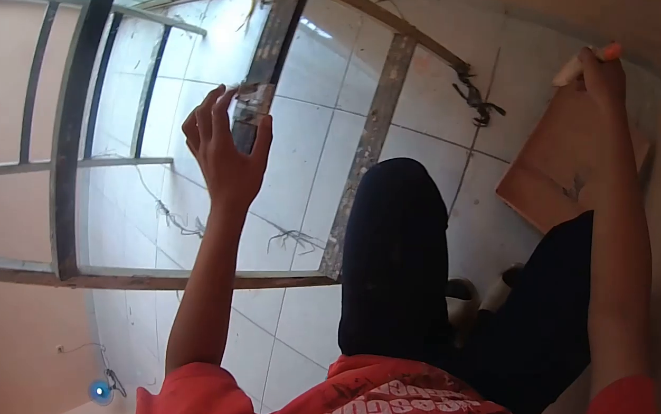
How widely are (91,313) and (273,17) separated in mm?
2795

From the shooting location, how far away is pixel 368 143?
605 millimetres

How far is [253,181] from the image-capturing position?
408 millimetres

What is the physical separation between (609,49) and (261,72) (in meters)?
0.489

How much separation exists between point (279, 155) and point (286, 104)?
16.0cm

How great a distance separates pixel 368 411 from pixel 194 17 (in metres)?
1.527

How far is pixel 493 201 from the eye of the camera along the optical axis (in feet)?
2.363

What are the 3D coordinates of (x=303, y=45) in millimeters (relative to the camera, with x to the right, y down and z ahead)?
(-86, -500, 918)

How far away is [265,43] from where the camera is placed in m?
0.410

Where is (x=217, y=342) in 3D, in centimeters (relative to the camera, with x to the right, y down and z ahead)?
(-16.6, 19.5, 42.4)

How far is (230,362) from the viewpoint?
47.98 inches

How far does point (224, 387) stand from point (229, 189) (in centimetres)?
25.1

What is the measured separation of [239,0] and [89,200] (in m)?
1.846

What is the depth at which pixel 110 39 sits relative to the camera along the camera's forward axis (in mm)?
728

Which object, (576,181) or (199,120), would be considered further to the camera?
(576,181)

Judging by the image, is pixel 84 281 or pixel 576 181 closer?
pixel 84 281

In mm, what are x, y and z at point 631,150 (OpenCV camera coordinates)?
(381, -78, 275)

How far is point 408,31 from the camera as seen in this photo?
0.543 metres

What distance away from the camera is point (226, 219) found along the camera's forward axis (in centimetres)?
40.8

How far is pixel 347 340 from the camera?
0.539 meters
